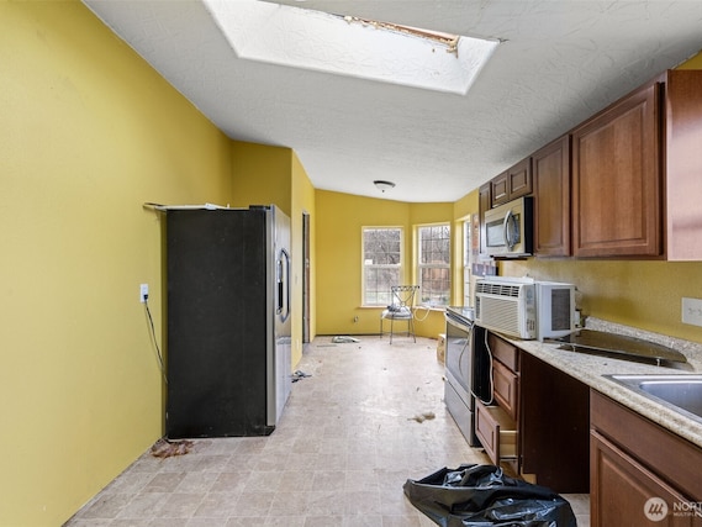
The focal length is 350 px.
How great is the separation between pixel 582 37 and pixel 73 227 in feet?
8.30

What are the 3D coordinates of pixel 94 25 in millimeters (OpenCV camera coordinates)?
(-1387, -1289, 1933)

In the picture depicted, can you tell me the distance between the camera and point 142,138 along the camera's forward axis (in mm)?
2367

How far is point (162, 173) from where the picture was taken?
259 cm

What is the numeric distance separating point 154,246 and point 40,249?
0.89 metres

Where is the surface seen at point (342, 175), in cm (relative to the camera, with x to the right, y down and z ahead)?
(-11, -123, 488)

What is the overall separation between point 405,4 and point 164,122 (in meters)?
1.98

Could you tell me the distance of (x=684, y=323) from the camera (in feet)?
5.02

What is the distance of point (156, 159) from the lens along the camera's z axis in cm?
251

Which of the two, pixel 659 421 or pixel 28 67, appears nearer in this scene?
pixel 659 421

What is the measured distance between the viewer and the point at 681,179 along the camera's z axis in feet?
4.14

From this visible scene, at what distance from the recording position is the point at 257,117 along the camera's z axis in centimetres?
315

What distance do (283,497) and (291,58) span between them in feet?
8.47

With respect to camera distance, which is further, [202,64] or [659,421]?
[202,64]

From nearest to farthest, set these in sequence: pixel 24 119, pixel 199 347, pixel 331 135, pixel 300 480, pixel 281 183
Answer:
pixel 24 119, pixel 300 480, pixel 199 347, pixel 331 135, pixel 281 183

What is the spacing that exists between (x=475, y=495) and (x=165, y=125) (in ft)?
10.1

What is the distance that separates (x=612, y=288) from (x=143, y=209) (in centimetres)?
300

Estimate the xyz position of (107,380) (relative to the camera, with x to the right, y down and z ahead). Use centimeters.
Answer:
(-138, 67, 203)

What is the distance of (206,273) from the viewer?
103 inches

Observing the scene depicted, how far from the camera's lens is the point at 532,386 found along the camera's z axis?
6.20 ft

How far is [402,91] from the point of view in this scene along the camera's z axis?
90.3 inches

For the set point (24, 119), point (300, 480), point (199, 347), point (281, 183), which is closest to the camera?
point (24, 119)

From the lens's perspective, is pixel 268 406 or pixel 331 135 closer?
pixel 268 406
